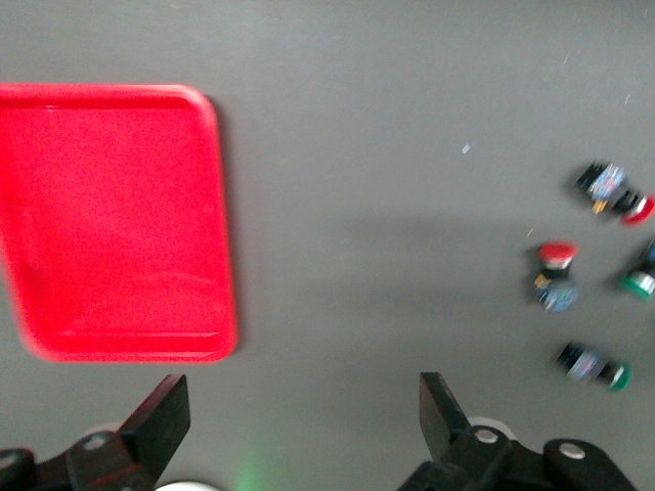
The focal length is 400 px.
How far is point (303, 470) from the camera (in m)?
0.60
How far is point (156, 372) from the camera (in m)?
0.55
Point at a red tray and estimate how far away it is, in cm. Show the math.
Position in the image: (115, 224)
Edges: (118, 85), (118, 360)
Size in pixels = 360 - 85 = 275 px
True size ≈ 33.3 cm
Distance = focal length × true size / size in pixels = 400 × 33.3 / 275 = 48.4 cm
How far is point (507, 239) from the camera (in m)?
0.48
